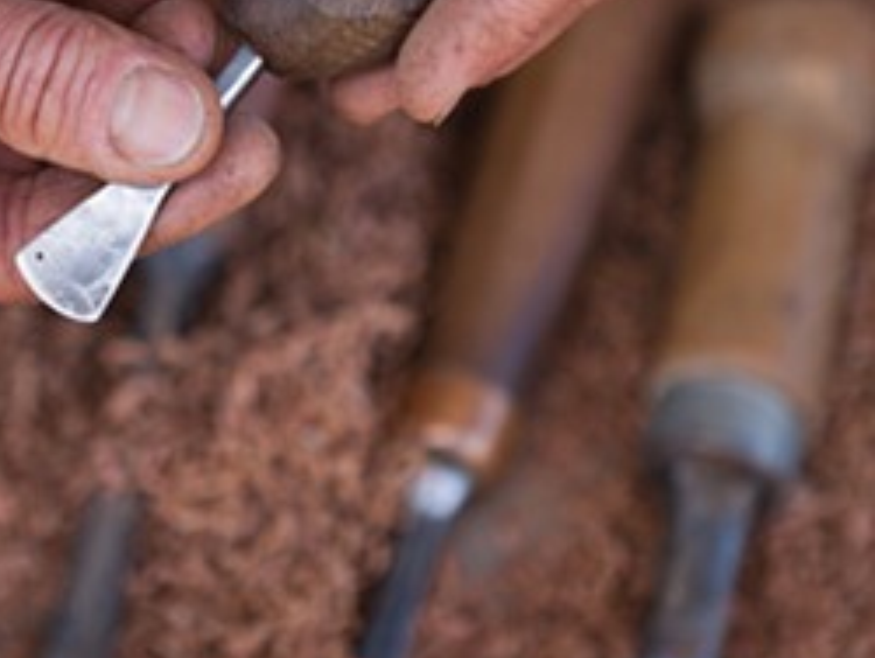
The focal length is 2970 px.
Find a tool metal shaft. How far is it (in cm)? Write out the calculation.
Position in the image: (110, 229)
Opposite edges: (43, 302), (257, 54)
Size in the image = √((257 − 43)² + (302 − 54)²) = 328 px
Actual size ≈ 5.7 cm
Depth = focal length × actual size ÷ size in the image = 2970 × 5.7 ÷ 328 = 51.6 cm
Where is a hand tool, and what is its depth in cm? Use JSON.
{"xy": [295, 8], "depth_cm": 51.5}
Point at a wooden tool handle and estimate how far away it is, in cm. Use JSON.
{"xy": [540, 211], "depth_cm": 64.2}
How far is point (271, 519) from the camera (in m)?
0.607
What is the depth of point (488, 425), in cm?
61.4
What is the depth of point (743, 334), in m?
0.614
